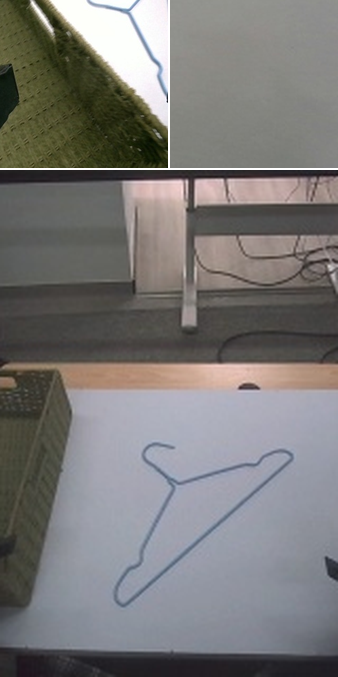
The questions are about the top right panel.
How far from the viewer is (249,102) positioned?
0.679 feet

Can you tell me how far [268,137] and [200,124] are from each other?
4.6 centimetres

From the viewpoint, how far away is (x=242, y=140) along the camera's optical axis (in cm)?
19.2

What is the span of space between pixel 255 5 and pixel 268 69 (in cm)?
6.8

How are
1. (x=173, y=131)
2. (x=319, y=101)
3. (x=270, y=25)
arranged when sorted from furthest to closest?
(x=270, y=25) → (x=319, y=101) → (x=173, y=131)

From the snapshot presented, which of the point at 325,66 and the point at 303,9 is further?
the point at 303,9

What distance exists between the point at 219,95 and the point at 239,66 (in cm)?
2.9

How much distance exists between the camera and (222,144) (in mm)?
189

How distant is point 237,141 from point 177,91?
0.189 ft

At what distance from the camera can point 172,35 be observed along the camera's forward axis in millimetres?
231

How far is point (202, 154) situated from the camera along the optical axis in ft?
0.602

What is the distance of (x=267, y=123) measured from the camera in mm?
201

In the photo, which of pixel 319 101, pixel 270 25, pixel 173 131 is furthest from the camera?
pixel 270 25

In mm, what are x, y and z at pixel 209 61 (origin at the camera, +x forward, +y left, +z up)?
(221, 35, 18)

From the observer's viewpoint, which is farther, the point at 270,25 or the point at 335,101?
the point at 270,25

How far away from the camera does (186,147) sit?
0.184m

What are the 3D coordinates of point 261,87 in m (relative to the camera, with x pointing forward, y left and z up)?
(0.214, -0.004, -0.002)

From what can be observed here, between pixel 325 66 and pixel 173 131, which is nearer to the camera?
pixel 173 131

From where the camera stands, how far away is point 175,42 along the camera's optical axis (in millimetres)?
227

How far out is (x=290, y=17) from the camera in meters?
0.254

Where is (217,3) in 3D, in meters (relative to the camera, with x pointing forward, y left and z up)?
(0.255, 0.034, 0.074)

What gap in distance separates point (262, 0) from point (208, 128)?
133mm

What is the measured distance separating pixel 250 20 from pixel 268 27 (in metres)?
0.017
